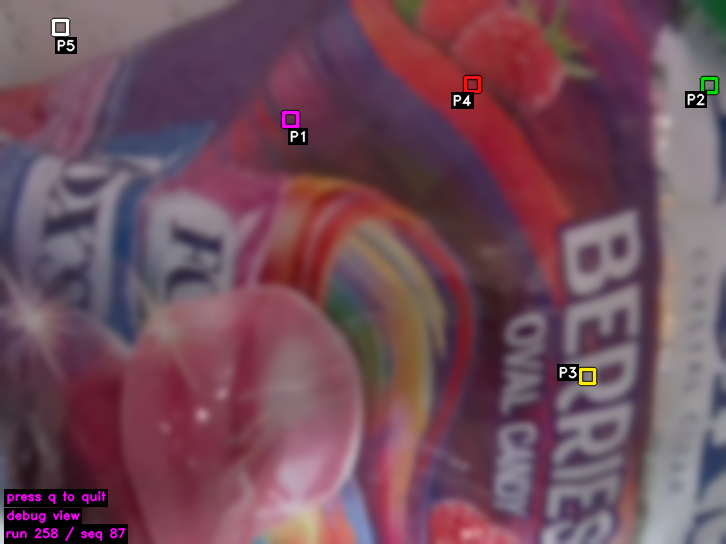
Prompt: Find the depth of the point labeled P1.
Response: 0.078 m

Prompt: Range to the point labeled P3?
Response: 0.079 m

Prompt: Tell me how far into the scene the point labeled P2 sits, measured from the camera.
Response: 0.076 m

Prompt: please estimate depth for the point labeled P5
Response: 0.109 m

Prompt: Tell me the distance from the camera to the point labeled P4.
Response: 0.075 m

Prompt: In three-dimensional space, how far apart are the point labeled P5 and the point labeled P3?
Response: 0.098 m

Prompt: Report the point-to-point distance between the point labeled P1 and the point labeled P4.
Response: 0.022 m

